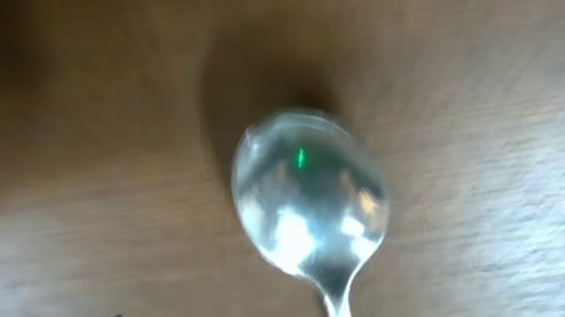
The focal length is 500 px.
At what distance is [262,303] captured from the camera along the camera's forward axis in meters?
0.168

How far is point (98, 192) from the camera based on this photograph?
15.5 centimetres

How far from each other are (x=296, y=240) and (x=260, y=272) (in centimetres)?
3.4

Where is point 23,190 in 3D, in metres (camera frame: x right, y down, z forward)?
(-0.077, 0.010, 0.156)

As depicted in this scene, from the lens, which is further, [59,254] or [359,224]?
[59,254]

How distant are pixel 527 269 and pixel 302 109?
0.090m

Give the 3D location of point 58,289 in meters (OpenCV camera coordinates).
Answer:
(-0.074, 0.044, 0.171)

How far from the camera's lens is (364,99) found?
0.137 m

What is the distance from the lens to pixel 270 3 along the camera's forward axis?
129 millimetres

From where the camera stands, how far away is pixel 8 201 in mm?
158

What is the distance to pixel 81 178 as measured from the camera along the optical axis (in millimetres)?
153

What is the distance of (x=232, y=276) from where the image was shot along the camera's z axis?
16.4 centimetres

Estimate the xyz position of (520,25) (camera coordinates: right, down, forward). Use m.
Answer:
(0.062, -0.035, 0.127)

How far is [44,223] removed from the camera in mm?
160

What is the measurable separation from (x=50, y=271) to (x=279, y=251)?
8.1 centimetres

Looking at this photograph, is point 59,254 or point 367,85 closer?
point 367,85

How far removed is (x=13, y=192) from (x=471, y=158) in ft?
0.449

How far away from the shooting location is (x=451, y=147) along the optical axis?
141 millimetres

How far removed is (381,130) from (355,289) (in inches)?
2.19

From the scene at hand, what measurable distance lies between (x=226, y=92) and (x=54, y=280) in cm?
8.8
